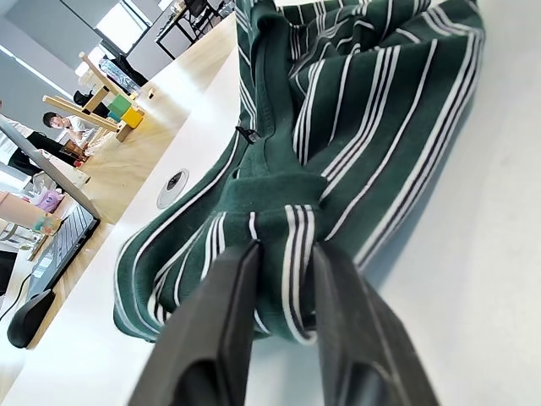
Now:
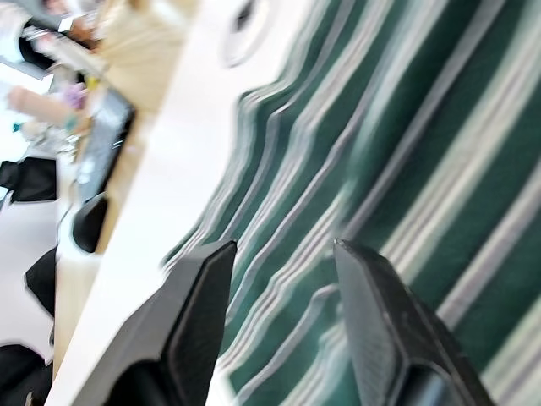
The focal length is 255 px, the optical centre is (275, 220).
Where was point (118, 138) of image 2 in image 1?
[78, 242]
